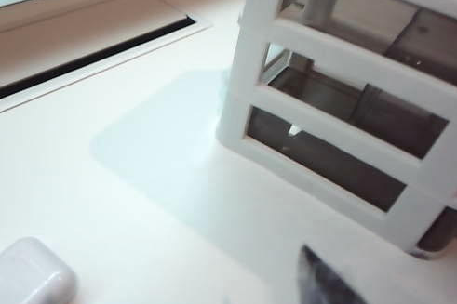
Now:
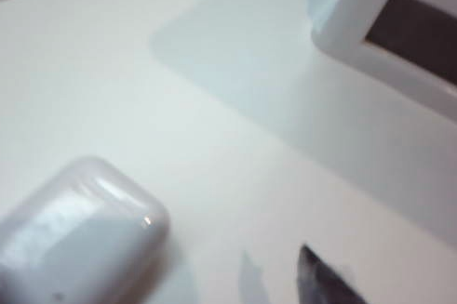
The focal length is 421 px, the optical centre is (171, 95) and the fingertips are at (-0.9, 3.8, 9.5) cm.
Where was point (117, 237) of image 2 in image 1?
[37, 291]
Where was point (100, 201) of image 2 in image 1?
[28, 268]
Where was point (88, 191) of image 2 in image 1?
[21, 262]
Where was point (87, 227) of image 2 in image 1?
[17, 285]
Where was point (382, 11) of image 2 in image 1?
[250, 117]
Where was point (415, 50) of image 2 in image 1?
[276, 144]
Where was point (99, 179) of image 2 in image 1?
[29, 254]
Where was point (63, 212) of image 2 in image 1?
[3, 276]
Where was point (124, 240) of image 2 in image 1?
[41, 292]
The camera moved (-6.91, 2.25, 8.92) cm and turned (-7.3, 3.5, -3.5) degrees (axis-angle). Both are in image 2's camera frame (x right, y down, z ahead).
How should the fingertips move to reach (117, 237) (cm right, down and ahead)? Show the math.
In image 1: (37, 291)
Lens distortion: small
With the camera's turn undone = (37, 291) rotated by (7.3, -3.5, 3.5) degrees = (5, 224)
Disparity in x = 5 − 117 = -112 px
Pixels from centre = 5 − 171 = -166 px
Depth = (focal length × move right − pixels from centre × move ahead) ÷ disparity = (421 × (-6.91) − (-166) × 8.92) ÷ (-112) = (-2909.11 − (-1480.72)) ÷ (-112) = -1428.39 ÷ (-112) = 12.8 cm
Right of the camera = (x − centre x) × depth ÷ focal length = (117 − 171) × 12.8 ÷ 421 = -1.6 cm
Down from the camera = (y − centre y) × depth ÷ focal length = (237 − 95) × 12.8 ÷ 421 = 4.3 cm
Offset = (right, down, depth) − fingertips = (-1.6, 4.3, 12.8) − (-0.9, 3.8, 9.5) = (-0.7, 0.5, 3.3) cm
If I closed now, would that point be between the fingertips? no
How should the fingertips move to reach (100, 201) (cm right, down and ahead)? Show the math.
In image 1: (28, 268)
Lens distortion: small
With the camera's turn undone = (28, 268) rotated by (7.3, -3.5, 3.5) degrees = (-3, 202)
Disparity in x = -3 − 100 = -103 px
Pixels from centre = -3 − 171 = -174 px
Depth = (focal length × move right − pixels from centre × move ahead) ÷ disparity = (421 × (-6.91) − (-174) × 8.92) ÷ (-103) = (-2909.11 − (-1552.08)) ÷ (-103) = -1357.03 ÷ (-103) = 13.2 cm
Right of the camera = (x − centre x) × depth ÷ focal length = (100 − 171) × 13.2 ÷ 421 = -2.2 cm
Down from the camera = (y − centre y) × depth ÷ focal length = (201 − 95) × 13.2 ÷ 421 = 3.3 cm
Offset = (right, down, depth) − fingertips = (-2.2, 3.3, 13.2) − (-0.9, 3.8, 9.5) = (-1.3, -0.5, 3.7) cm
If I closed now, would that point be between the fingertips? no
